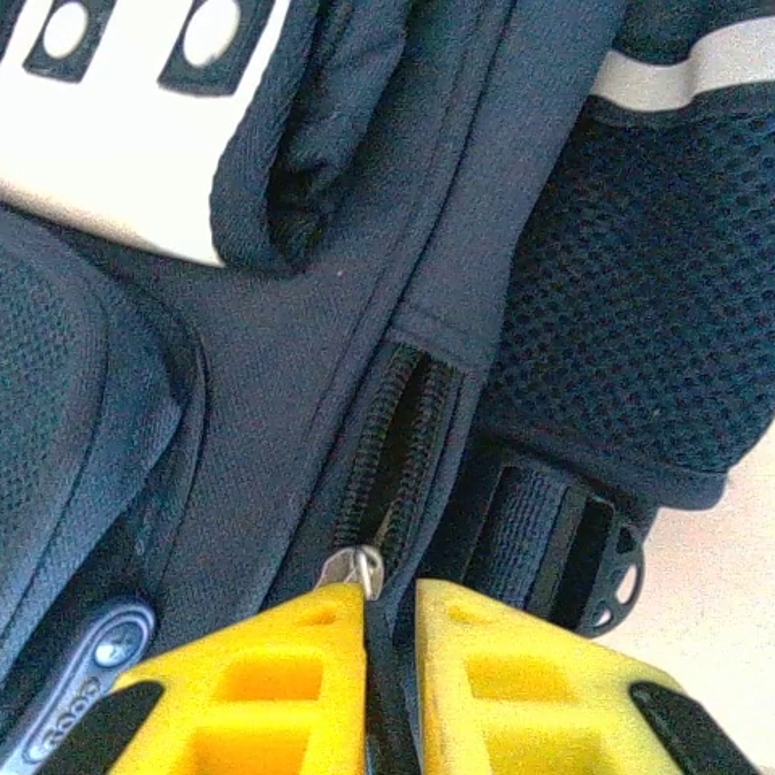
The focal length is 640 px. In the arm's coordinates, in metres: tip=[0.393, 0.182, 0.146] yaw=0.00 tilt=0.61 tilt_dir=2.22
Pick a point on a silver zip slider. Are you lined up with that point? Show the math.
Silver zip slider: pixel (357, 572)
Spot straight below the gripper: (413, 602)
Offset right in the image ≈ -0.007 m
Offset up in the image ≈ 0.006 m
Image right, in the arm's axes = (cos(yaw), sin(yaw)) = (cos(0.00), sin(0.00)) = (1.000, 0.000)
Image up, in the arm's axes = (-sin(yaw), cos(yaw)) = (0.000, 1.000)
Move = offset right × image right + offset up × image up = -0.007 × (1.000, 0.000) + 0.006 × (0.000, 1.000) = (-0.007, 0.006) m
New position = tip + move = (0.393, 0.182) + (-0.007, 0.006) = (0.386, 0.188) m
Distance to move = √((-0.007)² + 0.006²) = 0.009 m
Lined up (within 0.02 m)? 0.009 < 0.02, so yes
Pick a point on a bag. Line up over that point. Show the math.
Bag: pixel (293, 399)
Spot straight below the gripper: (413, 602)
Offset right in the image ≈ -0.023 m
Offset up in the image ≈ 0.032 m
Image right, in the arm's axes = (cos(yaw), sin(yaw)) = (cos(0.00), sin(0.00)) = (1.000, 0.000)
Image up, in the arm's axes = (-sin(yaw), cos(yaw)) = (0.000, 1.000)
Move = offset right × image right + offset up × image up = -0.023 × (1.000, 0.000) + 0.032 × (0.000, 1.000) = (-0.023, 0.032) m
New position = tip + move = (0.393, 0.182) + (-0.023, 0.032) = (0.370, 0.214) m
Distance to move = √((-0.023)² + 0.032²) = 0.039 m
Lined up to begin with (within 0.02 m)? 0.039 ≥ 0.02, so no
